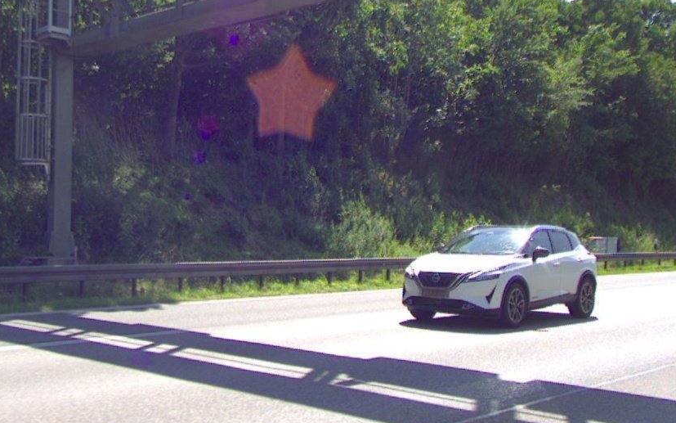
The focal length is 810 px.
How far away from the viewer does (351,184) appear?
32804mm

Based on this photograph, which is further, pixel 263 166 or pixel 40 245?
pixel 263 166

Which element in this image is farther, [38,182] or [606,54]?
[606,54]

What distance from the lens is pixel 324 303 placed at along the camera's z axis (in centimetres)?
1678

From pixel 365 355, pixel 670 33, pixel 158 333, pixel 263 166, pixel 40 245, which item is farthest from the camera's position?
pixel 670 33

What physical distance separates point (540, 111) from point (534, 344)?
37121 mm

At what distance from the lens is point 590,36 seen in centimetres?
5409

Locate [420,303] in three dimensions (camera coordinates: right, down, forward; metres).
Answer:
(1.33, 1.49, 14.22)

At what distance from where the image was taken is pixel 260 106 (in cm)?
3873

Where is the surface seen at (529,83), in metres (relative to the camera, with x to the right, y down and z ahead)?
(10.13, -6.71, 47.67)

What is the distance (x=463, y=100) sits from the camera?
42839mm

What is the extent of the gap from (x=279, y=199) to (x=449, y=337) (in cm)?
1814

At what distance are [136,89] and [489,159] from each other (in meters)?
23.0

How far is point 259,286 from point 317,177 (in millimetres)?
12769

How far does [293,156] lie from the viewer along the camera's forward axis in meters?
32.4

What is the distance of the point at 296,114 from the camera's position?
116 feet

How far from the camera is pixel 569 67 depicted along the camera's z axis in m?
49.1

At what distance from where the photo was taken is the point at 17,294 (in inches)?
574

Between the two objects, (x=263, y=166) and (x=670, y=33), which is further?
(x=670, y=33)

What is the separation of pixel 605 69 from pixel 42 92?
39.1 meters

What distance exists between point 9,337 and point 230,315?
4457 mm

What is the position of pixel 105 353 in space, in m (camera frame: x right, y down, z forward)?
(-2.73, 1.61, 9.23)

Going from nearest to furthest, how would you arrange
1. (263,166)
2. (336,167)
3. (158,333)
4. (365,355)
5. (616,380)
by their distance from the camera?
(616,380)
(365,355)
(158,333)
(263,166)
(336,167)
